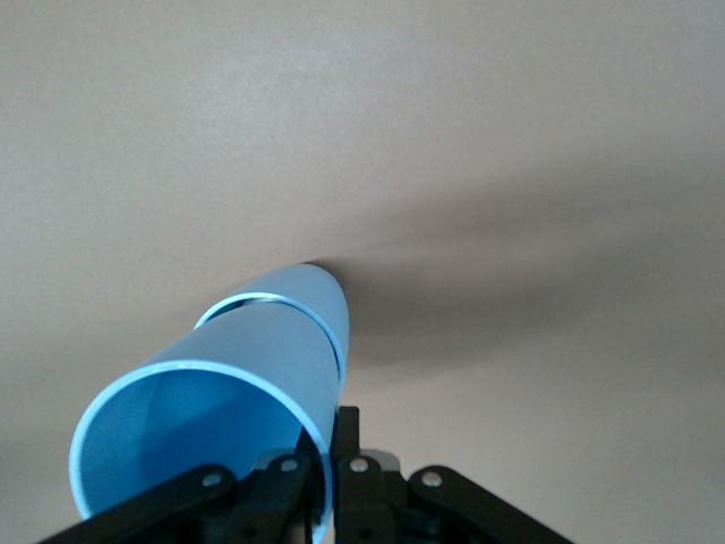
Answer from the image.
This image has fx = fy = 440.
How much distance separates the camera from the surface at column 5, row 354?

35.3 centimetres.

How much distance separates the camera from the surface at column 574, row 342?

31.1 centimetres.

How much distance separates the camera from the surface at column 347, row 44?

26.6 centimetres.

